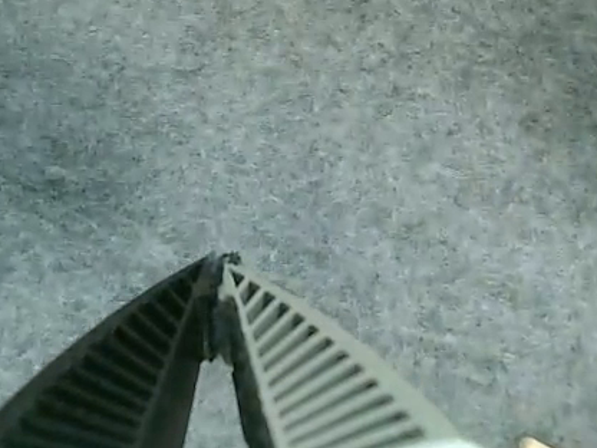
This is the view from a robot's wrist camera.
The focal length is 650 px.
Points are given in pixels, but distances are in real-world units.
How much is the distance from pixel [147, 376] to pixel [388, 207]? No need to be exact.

12 centimetres.

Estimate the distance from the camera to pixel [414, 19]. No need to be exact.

23 centimetres.

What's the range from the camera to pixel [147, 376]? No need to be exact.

10 centimetres.

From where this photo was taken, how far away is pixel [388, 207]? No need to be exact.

21 centimetres.

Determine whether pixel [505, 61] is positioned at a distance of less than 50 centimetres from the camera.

Yes.

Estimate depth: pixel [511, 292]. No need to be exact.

21 centimetres.

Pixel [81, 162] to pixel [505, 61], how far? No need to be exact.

15 centimetres.

